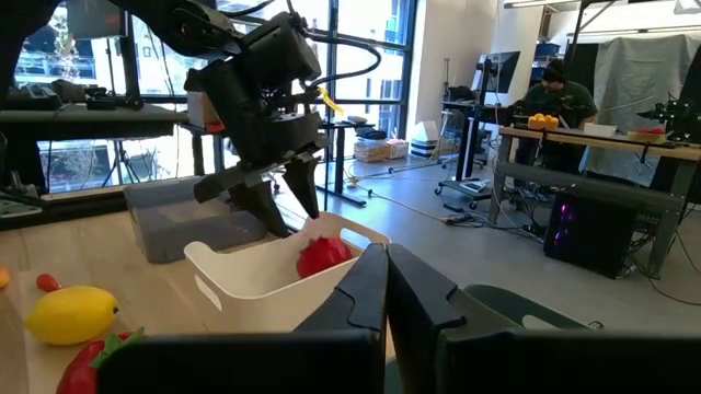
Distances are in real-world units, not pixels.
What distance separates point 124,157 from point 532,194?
345.8 centimetres

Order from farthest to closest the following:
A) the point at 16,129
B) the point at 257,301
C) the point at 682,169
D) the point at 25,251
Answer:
1. the point at 682,169
2. the point at 16,129
3. the point at 25,251
4. the point at 257,301

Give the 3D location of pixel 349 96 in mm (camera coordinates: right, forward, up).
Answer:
(-99, 4746, 1357)

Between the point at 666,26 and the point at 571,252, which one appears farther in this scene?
the point at 666,26

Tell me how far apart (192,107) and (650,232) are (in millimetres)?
3387

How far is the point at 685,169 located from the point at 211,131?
3138mm

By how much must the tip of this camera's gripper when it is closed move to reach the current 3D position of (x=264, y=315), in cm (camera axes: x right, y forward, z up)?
(-8.7, 18.3, -7.8)

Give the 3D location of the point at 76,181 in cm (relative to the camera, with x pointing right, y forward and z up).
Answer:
(-207.1, 258.4, 12.7)

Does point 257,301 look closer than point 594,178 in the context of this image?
Yes

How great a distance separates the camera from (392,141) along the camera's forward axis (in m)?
5.314

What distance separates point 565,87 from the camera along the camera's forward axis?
8.840 ft

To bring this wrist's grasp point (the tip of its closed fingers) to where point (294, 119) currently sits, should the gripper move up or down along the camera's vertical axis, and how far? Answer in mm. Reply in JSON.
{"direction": "up", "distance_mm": 101}

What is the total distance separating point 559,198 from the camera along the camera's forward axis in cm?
259.3

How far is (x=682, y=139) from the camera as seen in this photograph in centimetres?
229.0

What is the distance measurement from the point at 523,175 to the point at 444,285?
10.320 feet

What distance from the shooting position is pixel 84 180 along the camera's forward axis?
103.04 inches

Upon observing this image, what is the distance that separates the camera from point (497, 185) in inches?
127.05

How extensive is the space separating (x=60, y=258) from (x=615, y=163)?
3.280m

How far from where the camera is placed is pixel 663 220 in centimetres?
240.6

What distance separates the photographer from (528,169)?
2.881 metres

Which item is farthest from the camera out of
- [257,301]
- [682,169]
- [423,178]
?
[423,178]

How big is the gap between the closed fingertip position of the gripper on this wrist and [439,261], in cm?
245.9

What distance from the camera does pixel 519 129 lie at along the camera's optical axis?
2666mm

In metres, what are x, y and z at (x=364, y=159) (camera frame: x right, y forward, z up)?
(0.098, 5.125, 0.564)

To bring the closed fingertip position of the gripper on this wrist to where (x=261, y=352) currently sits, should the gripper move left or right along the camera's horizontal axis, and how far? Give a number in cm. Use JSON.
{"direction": "left", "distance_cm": 2.0}

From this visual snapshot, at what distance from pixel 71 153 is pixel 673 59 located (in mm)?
4610

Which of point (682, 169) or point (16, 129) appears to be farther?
point (682, 169)
